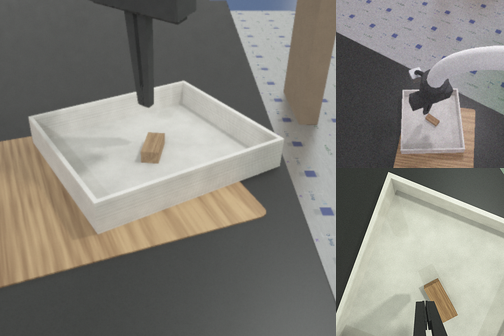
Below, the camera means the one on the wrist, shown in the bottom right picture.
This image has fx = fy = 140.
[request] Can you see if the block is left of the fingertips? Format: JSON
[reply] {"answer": false}
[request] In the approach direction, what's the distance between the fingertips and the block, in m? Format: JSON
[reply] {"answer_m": 0.04}
